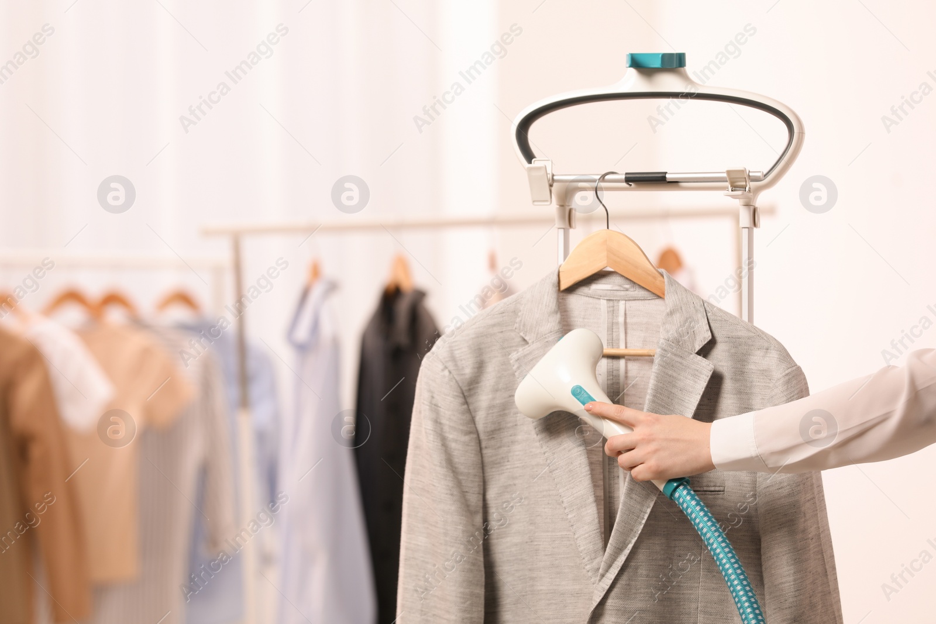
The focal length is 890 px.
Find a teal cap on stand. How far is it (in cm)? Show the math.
Position in the image: (657, 60)
Edges: (627, 60), (685, 60)
Apparent size = 685 - 627 = 58 px
Actual size ≈ 6.8 cm
Depth = focal length * actual size / apparent size = 890 * 6.8 / 58 = 104.3 cm
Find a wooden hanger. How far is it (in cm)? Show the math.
Position in the image: (615, 260)
Edges: (596, 183), (654, 354)
Apparent size = sqrt((654 - 596)^2 + (354 - 183)^2) = 181 px
Actual size ≈ 21.8 cm
Depth = focal length * actual size / apparent size = 890 * 21.8 / 181 = 107.2 cm
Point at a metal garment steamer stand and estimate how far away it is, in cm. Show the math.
Position in the image: (660, 86)
Edges: (514, 131), (786, 170)
Apparent size = sqrt((786 - 514)^2 + (170 - 131)^2) = 275 px
Actual size ≈ 32.3 cm
Depth = focal length * actual size / apparent size = 890 * 32.3 / 275 = 104.5 cm
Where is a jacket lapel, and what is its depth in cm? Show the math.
Position in the image: (662, 399)
Edges: (597, 603), (695, 297)
Apparent size = sqrt((695 - 597)^2 + (603 - 297)^2) = 321 px
Actual size ≈ 36.3 cm
Depth = focal length * actual size / apparent size = 890 * 36.3 / 321 = 100.6 cm
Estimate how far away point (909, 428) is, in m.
0.932
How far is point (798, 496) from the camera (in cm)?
98.2
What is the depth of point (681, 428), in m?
0.938
